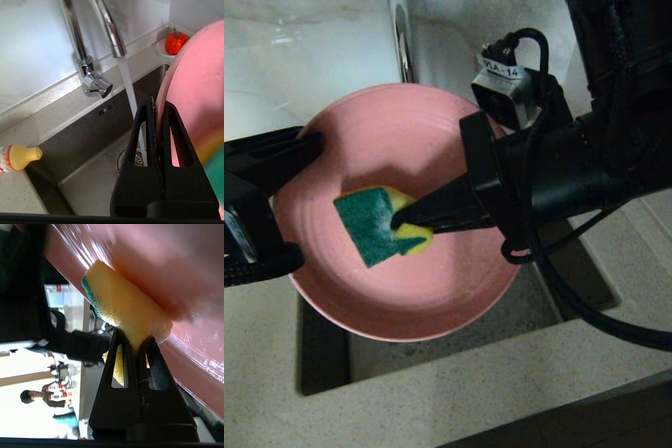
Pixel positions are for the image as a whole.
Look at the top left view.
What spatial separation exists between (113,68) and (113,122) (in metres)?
0.154

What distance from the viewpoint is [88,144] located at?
0.594 metres

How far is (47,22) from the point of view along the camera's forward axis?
1.378 feet

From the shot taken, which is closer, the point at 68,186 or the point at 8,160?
the point at 8,160

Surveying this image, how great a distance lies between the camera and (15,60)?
43.1 cm

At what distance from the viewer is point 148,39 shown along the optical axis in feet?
1.951

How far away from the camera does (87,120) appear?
527 mm

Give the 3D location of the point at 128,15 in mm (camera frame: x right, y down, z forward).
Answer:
(41, -245, 517)

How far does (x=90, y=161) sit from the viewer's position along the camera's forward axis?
25.53 inches

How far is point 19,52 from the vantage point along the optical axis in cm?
42.6

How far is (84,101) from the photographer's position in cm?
51.8

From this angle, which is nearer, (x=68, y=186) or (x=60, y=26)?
(x=60, y=26)

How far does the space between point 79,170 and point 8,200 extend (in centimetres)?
25.1

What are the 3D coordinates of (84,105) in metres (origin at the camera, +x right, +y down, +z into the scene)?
(-0.066, -0.016, 0.511)

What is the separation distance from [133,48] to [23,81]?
0.991 ft

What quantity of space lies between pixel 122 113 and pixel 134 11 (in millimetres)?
276
